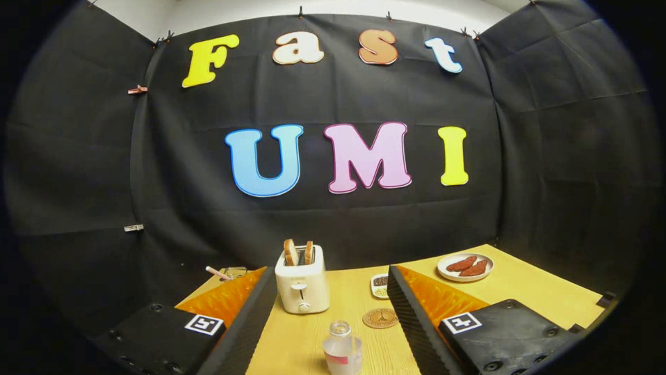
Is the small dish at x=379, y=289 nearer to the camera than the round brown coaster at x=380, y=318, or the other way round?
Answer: round brown coaster
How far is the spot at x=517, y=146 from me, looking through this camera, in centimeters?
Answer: 89.6
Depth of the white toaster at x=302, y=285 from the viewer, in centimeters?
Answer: 48.5
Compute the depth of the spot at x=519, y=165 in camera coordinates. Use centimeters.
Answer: 89.5
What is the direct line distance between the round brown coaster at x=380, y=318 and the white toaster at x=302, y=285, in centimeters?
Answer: 20.4
